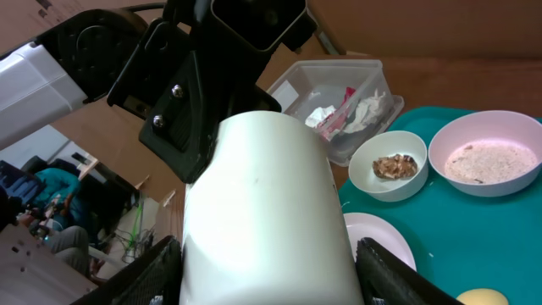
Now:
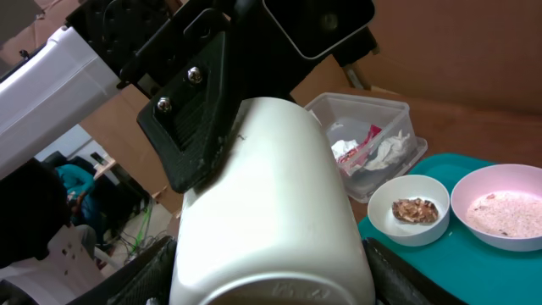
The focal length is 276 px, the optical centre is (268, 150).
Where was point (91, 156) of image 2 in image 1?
[73, 157]
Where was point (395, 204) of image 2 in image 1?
[375, 163]
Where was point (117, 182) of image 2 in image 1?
[104, 180]
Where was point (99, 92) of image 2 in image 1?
moved
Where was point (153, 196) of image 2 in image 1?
[137, 187]
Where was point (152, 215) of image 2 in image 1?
[145, 209]
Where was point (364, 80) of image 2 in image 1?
[338, 45]
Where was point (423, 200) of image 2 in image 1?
[402, 155]
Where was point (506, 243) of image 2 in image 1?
[483, 186]
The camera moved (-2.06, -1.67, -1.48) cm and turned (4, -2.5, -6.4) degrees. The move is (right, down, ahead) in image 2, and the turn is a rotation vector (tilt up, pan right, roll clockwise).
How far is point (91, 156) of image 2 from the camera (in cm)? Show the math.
Match in image 1: (73, 157)
Lens distortion: small
Corrected for the turn = (73, 157) rotated by (-4, 2.5, 6.4) degrees = (90, 155)
Parallax in x = 90 - 91 = -1 px, too small to triangulate
Estimated depth ≈ 358.4 cm
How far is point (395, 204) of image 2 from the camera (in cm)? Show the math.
Match in image 1: (375, 163)
Lens distortion: small
Corrected for the turn = (375, 163) rotated by (-4, 2.5, 6.4) degrees = (387, 196)
Parallax in x = 387 - 395 = -8 px, too small to triangulate
Estimated depth ≈ 45.5 cm
